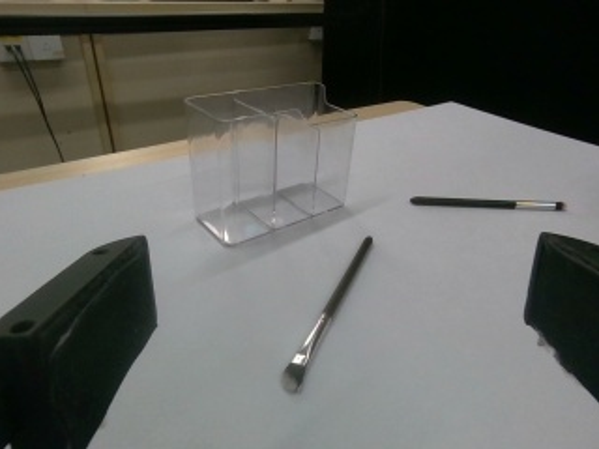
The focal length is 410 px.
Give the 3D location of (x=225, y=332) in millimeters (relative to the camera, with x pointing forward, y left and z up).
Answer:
(241, 44, -64)

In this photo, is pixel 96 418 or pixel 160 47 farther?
pixel 160 47

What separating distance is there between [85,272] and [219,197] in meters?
0.220

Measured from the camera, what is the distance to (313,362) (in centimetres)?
22.6

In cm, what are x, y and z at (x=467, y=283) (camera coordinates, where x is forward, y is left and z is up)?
(29.2, -12.1, -4.3)

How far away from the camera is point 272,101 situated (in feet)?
1.120

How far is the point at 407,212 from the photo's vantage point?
375 mm

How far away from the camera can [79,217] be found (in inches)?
13.24

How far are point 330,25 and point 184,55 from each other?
544 millimetres

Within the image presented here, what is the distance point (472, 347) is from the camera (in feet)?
0.792

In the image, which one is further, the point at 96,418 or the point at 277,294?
the point at 277,294

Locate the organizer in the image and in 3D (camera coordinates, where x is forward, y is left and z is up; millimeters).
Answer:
(270, 159), at (296, 21, 47)

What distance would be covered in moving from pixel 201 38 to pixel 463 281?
58.65 inches

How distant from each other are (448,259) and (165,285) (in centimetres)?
21.1

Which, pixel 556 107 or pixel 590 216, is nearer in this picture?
pixel 590 216

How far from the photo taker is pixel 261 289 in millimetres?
275

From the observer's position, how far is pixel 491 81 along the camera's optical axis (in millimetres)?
1190

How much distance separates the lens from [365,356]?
0.760ft
